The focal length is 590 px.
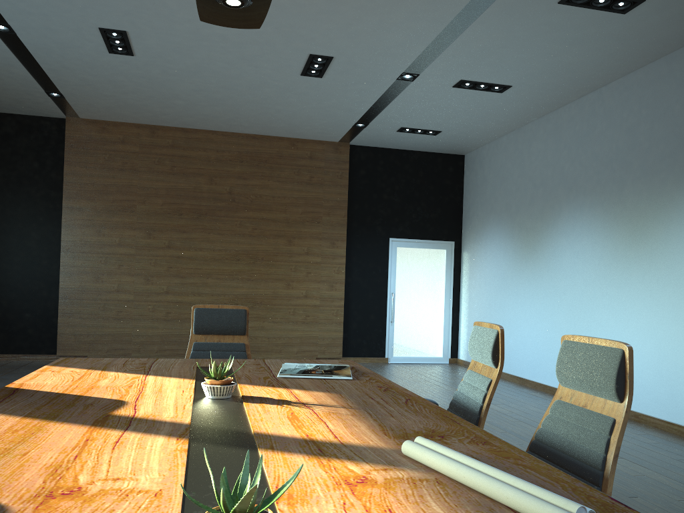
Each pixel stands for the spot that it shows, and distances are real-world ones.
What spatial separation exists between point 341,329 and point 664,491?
6.40 metres

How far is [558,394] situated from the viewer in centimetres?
236

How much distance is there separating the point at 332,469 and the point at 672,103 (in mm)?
5842

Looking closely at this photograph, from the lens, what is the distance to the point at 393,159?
10.2 metres

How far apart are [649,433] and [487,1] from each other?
4202 millimetres

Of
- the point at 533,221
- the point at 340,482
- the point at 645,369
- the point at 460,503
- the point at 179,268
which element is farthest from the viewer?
the point at 179,268

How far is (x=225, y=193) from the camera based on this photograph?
374 inches

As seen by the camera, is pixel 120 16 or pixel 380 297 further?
pixel 380 297

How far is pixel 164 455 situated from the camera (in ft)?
5.31

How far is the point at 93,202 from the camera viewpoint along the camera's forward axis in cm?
905

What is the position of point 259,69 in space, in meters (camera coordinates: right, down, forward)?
(-0.93, -2.43, 6.70)

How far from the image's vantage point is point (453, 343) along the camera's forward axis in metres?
10.5

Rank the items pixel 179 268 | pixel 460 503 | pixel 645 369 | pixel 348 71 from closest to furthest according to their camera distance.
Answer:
pixel 460 503
pixel 645 369
pixel 348 71
pixel 179 268

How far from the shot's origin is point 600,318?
676 cm

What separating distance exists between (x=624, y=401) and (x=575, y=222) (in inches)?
226

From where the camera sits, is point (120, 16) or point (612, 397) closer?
point (612, 397)

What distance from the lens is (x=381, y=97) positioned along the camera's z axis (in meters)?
7.56

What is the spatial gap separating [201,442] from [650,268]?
5.58 metres

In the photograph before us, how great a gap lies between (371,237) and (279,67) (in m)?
4.06

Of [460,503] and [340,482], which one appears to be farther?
[340,482]

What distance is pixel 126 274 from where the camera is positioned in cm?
915

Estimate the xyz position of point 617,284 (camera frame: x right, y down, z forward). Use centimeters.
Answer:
(303, 1, 650)

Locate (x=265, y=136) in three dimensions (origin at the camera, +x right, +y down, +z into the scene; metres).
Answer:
(-1.25, -2.40, 9.64)
